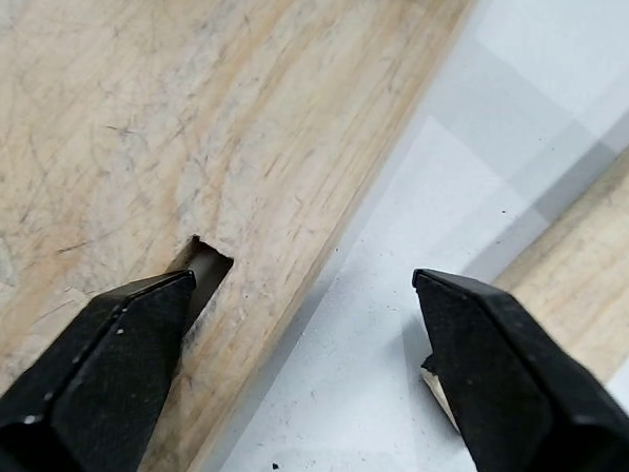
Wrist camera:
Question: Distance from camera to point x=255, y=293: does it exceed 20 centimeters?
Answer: no

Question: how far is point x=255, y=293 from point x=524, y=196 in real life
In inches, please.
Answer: 4.2 inches

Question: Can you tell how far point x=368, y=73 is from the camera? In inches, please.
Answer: 4.5 inches

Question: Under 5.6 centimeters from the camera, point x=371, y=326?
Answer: no

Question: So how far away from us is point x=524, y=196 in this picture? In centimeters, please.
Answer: 12.4 centimeters

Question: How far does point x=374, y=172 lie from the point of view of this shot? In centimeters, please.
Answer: 11.1 centimeters

